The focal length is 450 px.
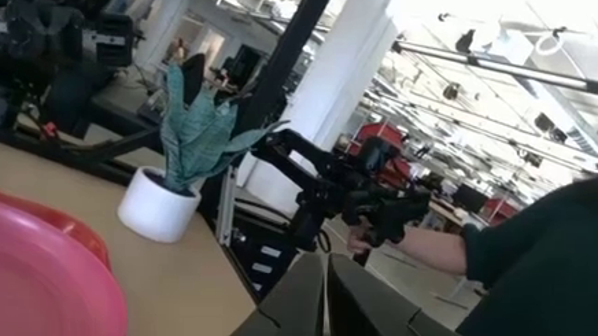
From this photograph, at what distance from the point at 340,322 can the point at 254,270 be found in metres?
0.90

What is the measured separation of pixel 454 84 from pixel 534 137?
983 millimetres

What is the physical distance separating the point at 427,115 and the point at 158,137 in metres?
4.49

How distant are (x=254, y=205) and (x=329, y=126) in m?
3.16

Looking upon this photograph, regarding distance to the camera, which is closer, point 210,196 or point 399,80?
point 210,196

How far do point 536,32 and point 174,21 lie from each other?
348.6 centimetres

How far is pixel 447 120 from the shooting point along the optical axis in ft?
15.95

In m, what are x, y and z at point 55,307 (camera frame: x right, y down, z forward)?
(-0.209, 0.120, 0.367)

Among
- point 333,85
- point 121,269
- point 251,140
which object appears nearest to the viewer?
point 121,269

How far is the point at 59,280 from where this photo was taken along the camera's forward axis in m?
0.39

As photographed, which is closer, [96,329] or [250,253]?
[96,329]

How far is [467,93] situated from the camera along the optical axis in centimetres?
480.8

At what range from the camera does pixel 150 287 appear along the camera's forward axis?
19.60 inches

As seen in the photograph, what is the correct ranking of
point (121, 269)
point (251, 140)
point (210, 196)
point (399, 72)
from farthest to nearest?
point (399, 72) → point (210, 196) → point (251, 140) → point (121, 269)

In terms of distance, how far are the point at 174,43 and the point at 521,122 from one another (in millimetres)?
3656

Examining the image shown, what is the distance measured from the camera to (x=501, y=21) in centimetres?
443.2

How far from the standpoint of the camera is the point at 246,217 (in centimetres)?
92.7

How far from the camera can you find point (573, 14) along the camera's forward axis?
3836 mm

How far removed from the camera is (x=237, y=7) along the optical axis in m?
4.68

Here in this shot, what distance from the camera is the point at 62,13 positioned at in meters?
0.50

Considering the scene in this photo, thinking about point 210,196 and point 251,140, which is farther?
point 210,196

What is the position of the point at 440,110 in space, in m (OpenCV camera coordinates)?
(1.525, -0.614, 4.875)

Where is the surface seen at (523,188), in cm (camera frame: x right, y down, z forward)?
(236.2, 22.2, 473.4)
